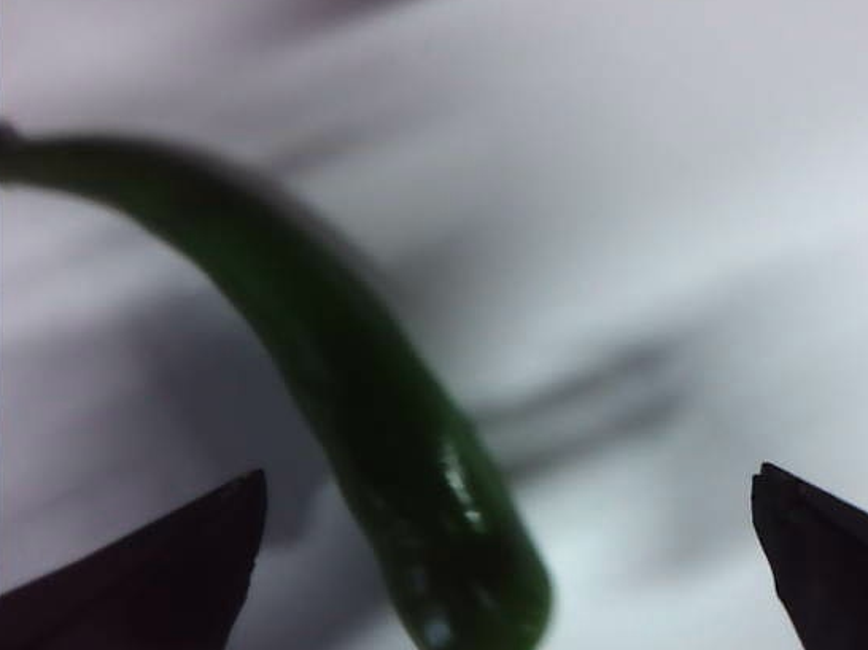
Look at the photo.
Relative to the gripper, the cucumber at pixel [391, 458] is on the left.
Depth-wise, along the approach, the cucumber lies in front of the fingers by 0.8 inches.
